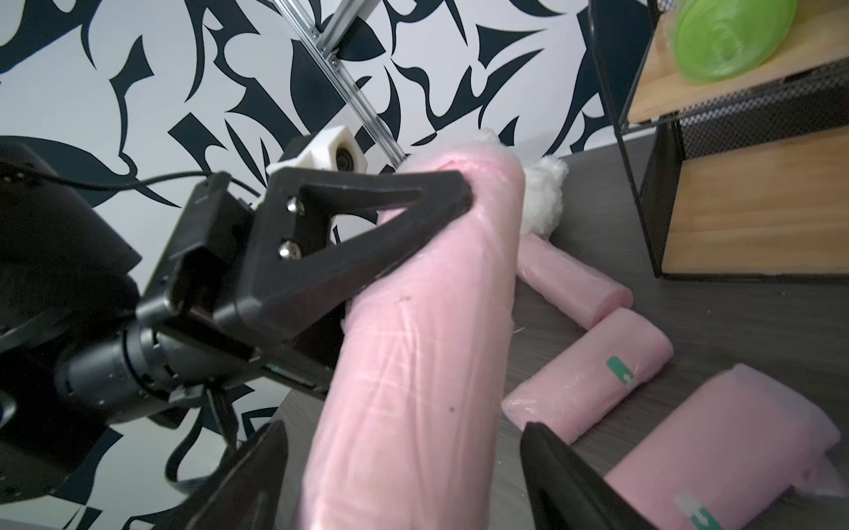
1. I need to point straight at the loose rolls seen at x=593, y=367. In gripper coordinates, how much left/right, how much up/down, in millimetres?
146 to the right, 85 down
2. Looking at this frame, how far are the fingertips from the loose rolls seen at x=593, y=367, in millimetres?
207
